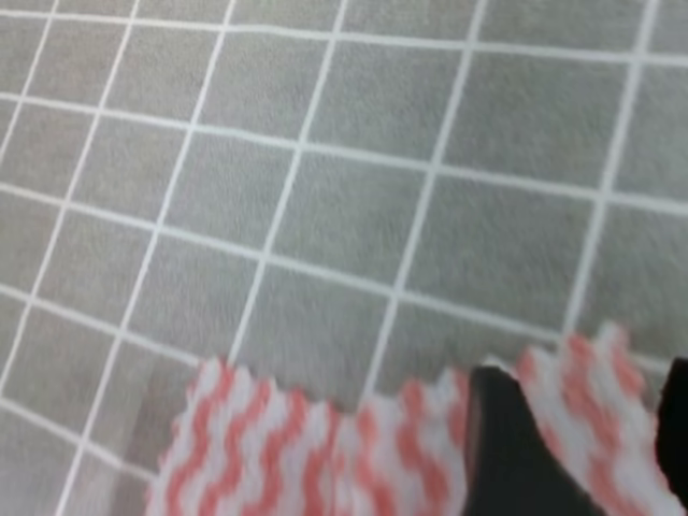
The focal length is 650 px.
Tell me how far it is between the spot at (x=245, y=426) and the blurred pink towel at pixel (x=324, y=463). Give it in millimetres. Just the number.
28
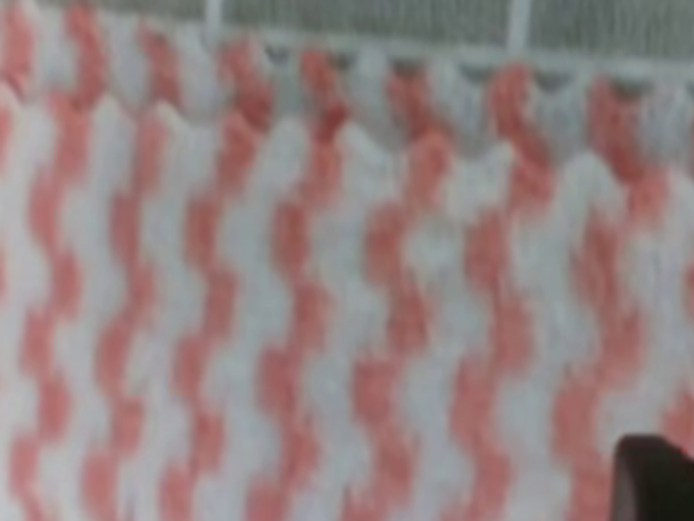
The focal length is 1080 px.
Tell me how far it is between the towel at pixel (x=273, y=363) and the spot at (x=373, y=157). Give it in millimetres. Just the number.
35
